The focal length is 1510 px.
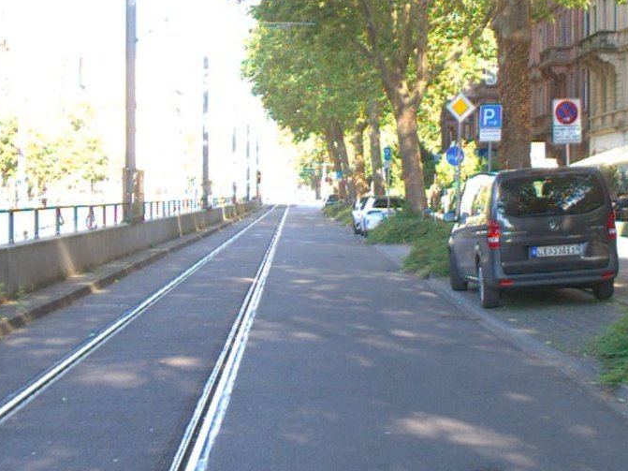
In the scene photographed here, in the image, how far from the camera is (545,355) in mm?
16181

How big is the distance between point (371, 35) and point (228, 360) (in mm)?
34195

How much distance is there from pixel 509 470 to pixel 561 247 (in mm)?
11760

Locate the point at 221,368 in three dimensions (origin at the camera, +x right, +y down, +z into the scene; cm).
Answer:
(-92, 125, 1504)

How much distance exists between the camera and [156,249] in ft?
128

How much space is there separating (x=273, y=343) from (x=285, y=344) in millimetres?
162

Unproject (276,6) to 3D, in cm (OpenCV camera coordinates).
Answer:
(-117, -678, 4670)

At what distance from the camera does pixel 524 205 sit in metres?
21.0

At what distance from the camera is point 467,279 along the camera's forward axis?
2420 cm

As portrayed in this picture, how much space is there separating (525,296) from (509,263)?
62 centimetres

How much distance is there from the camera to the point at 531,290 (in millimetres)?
20900

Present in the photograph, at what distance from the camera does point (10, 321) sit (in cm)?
1879

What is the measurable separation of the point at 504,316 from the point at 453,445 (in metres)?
11.3

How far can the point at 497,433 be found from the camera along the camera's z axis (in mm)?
10827

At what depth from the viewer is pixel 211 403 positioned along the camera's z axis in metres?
12.4

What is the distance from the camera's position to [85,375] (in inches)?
577

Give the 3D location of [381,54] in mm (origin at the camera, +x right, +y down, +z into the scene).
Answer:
(2186, -5606, 49020)

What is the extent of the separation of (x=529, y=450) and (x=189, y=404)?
333 cm
